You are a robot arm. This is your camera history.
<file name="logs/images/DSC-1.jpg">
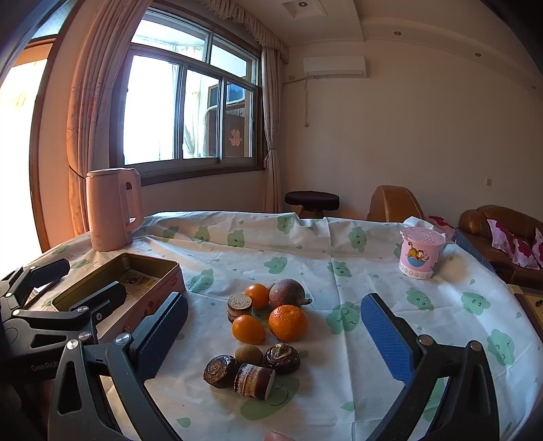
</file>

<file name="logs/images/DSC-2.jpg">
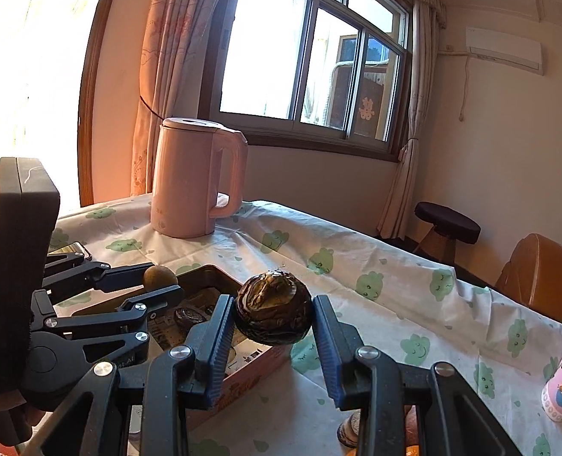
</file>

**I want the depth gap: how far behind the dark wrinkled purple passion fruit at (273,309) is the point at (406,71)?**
1.76 meters.

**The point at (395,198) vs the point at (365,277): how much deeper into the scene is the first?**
1.82 meters.

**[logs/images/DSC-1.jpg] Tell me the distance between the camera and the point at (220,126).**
1.79 meters.

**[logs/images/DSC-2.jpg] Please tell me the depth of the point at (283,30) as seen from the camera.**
1.22 meters.

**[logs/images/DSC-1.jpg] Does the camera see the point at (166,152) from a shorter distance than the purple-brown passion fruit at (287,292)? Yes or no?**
No.

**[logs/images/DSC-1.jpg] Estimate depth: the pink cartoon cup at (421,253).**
0.33 meters.

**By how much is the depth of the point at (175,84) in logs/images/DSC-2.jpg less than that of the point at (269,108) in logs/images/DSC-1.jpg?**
1.24 meters.

